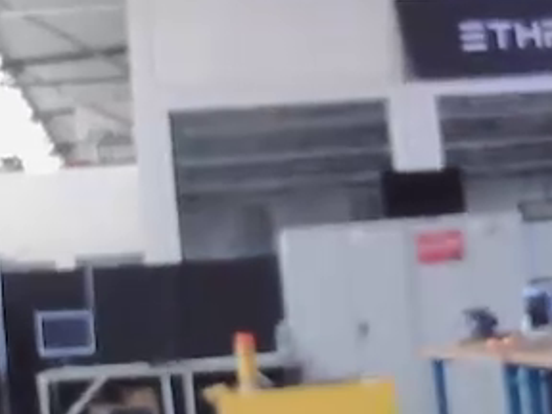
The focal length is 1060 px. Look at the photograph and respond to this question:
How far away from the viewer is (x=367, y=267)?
6.618 m

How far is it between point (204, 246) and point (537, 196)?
85.22 inches

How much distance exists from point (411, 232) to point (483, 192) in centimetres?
54.6

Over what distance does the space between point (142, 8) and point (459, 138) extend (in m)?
2.225

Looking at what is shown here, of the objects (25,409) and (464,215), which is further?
(464,215)

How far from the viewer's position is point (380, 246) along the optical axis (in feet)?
21.800

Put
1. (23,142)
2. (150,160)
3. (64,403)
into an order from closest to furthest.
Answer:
(64,403), (150,160), (23,142)

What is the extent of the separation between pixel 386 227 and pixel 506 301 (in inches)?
35.64

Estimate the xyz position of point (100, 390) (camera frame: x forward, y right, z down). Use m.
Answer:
(6.085, -1.046, 1.087)

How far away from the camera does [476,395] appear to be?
6077 millimetres

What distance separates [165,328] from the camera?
6.316 meters

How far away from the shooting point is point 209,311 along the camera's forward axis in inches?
251.09

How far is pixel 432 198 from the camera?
6.628m

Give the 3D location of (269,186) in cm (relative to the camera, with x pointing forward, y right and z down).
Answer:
(678.9, -4.3, -12.8)

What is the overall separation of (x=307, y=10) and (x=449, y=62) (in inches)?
38.95

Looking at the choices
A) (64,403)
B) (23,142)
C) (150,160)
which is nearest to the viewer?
(64,403)

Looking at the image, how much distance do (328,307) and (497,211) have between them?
1.247 metres

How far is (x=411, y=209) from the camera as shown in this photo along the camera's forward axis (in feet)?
21.676

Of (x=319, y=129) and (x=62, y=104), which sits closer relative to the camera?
(x=319, y=129)

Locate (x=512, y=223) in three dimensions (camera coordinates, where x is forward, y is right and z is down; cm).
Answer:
(668.7, 151.3, 11.2)

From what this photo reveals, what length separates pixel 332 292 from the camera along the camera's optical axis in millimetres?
6582

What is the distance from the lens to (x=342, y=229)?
21.885ft

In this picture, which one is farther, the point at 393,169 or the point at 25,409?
the point at 393,169
